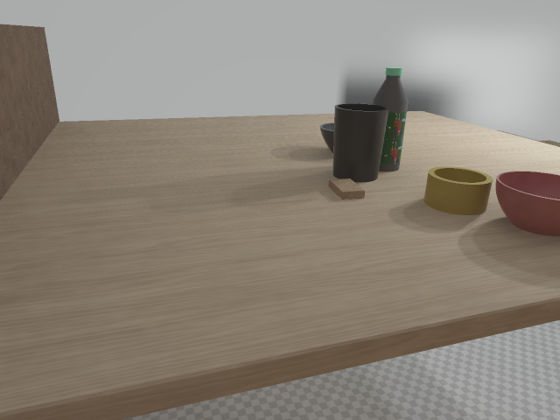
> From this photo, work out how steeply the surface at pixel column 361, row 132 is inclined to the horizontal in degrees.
88
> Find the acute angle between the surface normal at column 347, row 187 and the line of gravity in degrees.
2
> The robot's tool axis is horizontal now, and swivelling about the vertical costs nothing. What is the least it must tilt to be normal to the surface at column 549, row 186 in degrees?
16
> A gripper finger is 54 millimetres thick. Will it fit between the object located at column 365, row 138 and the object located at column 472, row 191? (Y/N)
Y.
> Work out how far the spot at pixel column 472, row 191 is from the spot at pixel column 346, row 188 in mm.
185
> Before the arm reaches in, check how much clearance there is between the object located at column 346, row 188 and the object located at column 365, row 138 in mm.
23
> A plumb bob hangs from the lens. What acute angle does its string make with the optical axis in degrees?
68
